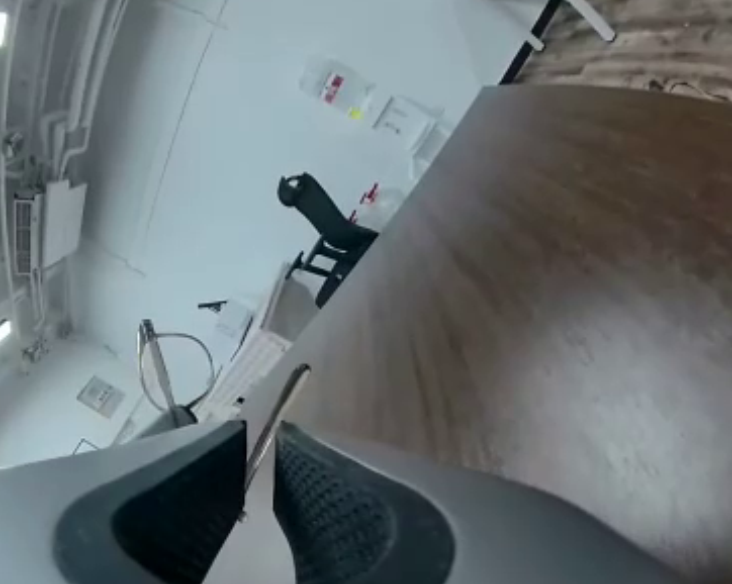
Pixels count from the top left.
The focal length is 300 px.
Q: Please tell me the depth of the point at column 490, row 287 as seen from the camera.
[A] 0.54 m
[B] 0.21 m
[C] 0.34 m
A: C
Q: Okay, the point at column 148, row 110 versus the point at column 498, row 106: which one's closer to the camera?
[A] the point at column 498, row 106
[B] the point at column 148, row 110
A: A
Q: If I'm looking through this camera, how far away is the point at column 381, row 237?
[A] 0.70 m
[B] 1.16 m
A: A
